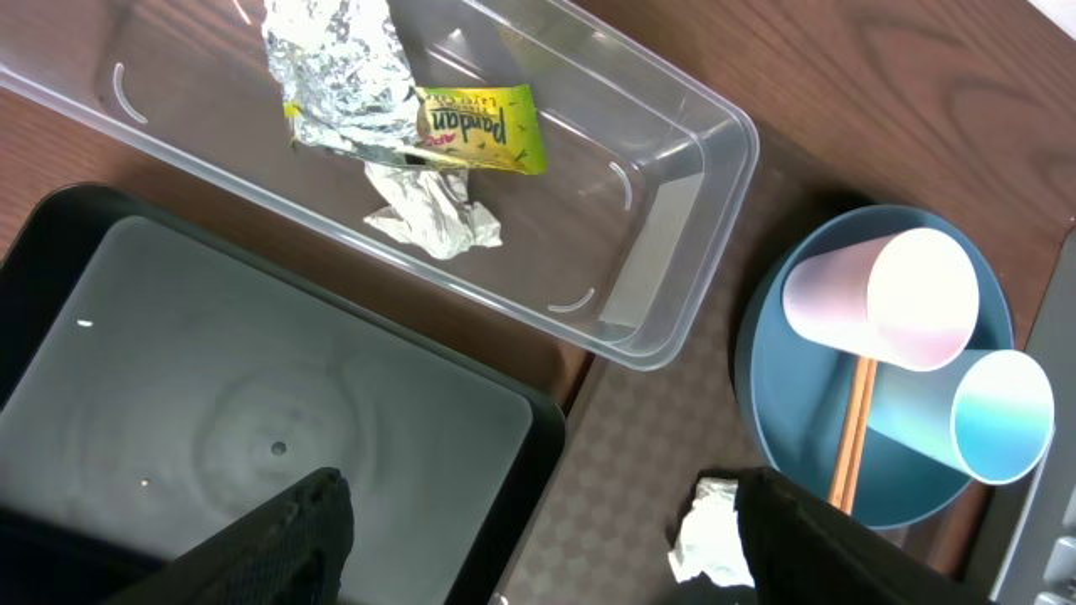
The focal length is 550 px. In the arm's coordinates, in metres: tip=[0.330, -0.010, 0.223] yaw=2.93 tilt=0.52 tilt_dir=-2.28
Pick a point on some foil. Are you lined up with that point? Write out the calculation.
Foil: at (431, 219)
Spot straight below the gripper: (435, 360)
Offset right in the image ≈ -0.006 m
Offset up in the image ≈ 0.075 m
Image right, in the arm's axes = (cos(yaw), sin(yaw)) = (cos(2.93), sin(2.93)) = (-0.978, 0.210)
Image up, in the arm's axes = (-sin(yaw), cos(yaw)) = (-0.210, -0.978)
Move = offset right × image right + offset up × image up = -0.006 × (-0.978, 0.210) + 0.075 × (-0.210, -0.978) = (-0.010, -0.075) m
New position = tip + move = (0.330, -0.010) + (-0.010, -0.075) = (0.320, -0.085) m
Length of the move = √((-0.010)² + (-0.075)²) = 0.076 m
Lined up (within 0.02 m)? 0.076 ≥ 0.02, so no
